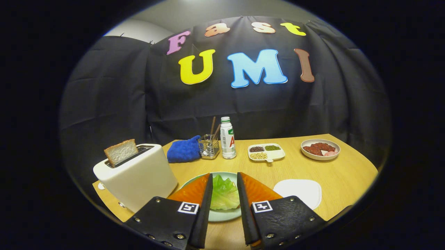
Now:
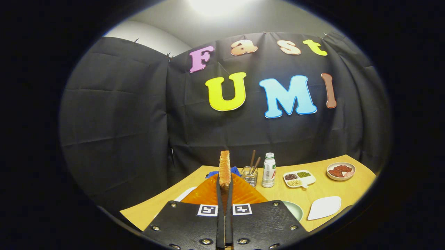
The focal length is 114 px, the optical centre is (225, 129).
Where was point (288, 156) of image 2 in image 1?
[257, 128]
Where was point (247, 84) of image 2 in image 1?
[216, 59]
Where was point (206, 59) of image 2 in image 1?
[182, 42]
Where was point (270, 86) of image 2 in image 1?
[237, 59]
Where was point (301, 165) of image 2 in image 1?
[273, 139]
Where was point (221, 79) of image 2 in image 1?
[193, 57]
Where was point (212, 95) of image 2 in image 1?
[183, 71]
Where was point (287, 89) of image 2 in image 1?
[254, 61]
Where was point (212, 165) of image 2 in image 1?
[184, 138]
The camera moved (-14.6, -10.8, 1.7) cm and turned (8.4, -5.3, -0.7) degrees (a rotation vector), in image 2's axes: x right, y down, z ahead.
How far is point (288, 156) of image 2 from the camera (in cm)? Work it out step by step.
In image 1: (257, 128)
Lens distortion: too large to triangulate
Depth by eye ~ 64.2 cm
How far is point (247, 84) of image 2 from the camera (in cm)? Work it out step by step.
In image 1: (216, 59)
Lens distortion: too large to triangulate
Depth by eye ~ 69.9 cm
